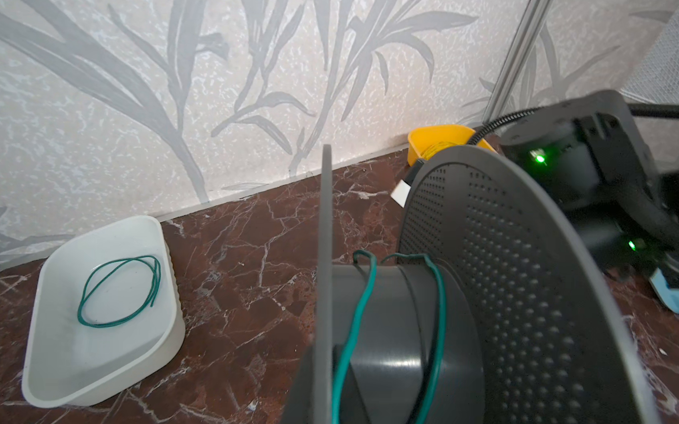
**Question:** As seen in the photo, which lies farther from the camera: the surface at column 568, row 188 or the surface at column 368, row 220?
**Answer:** surface at column 368, row 220

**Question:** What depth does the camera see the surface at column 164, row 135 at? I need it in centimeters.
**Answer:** 46.8

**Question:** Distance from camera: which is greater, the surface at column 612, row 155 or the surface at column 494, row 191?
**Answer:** surface at column 612, row 155

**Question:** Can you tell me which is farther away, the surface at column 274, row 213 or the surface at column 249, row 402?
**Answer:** surface at column 274, row 213

